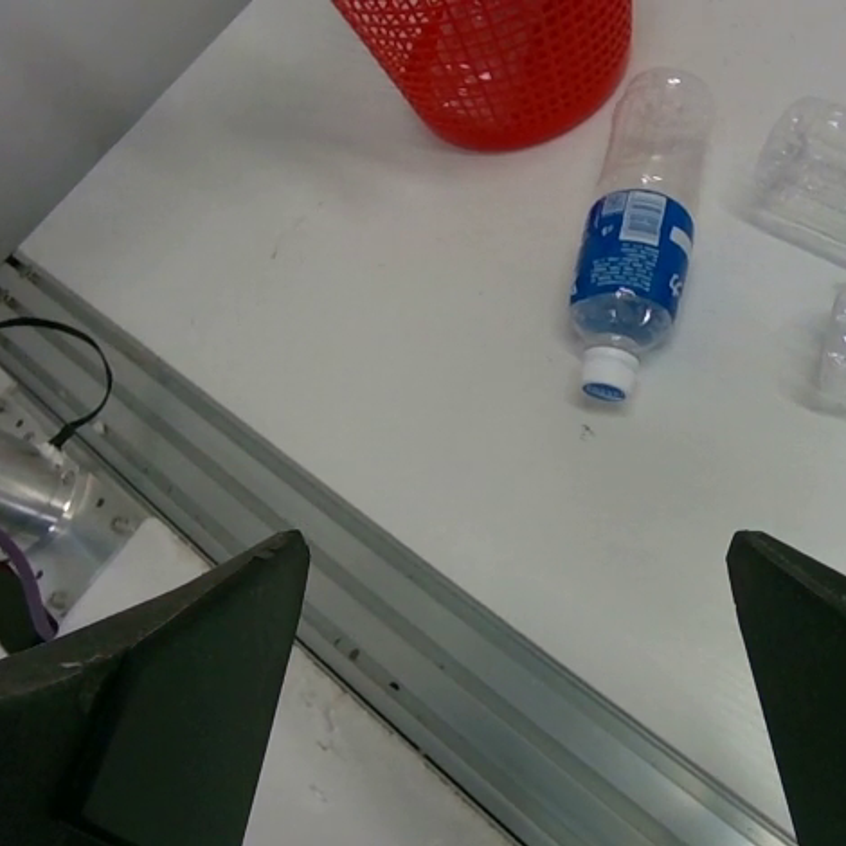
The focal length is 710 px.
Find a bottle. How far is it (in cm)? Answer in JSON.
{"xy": [632, 265], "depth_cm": 38.4}
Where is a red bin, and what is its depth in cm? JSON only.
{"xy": [497, 72], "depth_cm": 46.0}
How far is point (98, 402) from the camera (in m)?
0.531
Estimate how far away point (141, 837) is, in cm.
8.7
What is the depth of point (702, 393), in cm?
40.7
